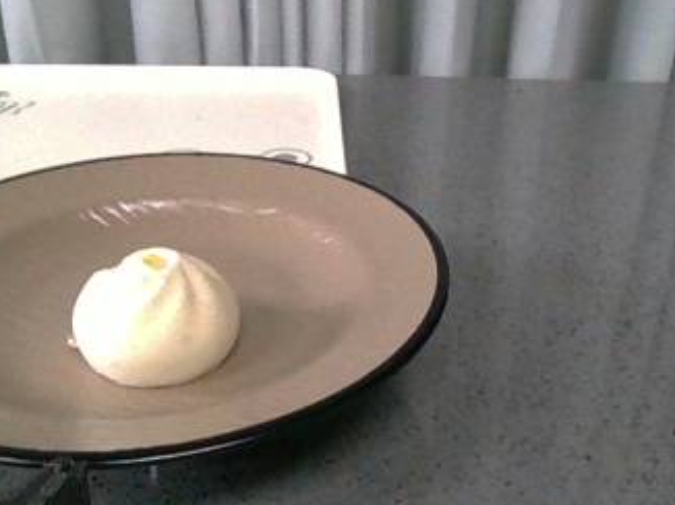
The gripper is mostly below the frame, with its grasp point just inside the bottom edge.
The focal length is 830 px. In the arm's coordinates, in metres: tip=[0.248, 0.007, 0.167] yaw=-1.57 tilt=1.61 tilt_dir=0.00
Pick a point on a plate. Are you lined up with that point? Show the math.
Plate: at (321, 261)
Where the gripper would land, going straight down: below the picture
Gap right in the picture ≈ -0.018 m
Gap up in the picture ≈ 0.241 m
Picture right, in the arm's axes = (cos(yaw), sin(yaw)) = (cos(-1.57), sin(-1.57)) = (0.001, -1.000)
Picture up, in the arm's axes = (-sin(yaw), cos(yaw)) = (1.000, 0.001)
Move = gap right × picture right + gap up × picture up = -0.018 × (0.001, -1.000) + 0.241 × (1.000, 0.001) = (0.241, 0.018) m
Goal = tip + move = (0.248, 0.007) + (0.241, 0.018) = (0.489, 0.025) m
Length of the move = √(0.241² + 0.018²) = 0.242 m
Lined up (within 0.02 m)? 0.242 ≥ 0.02, so no
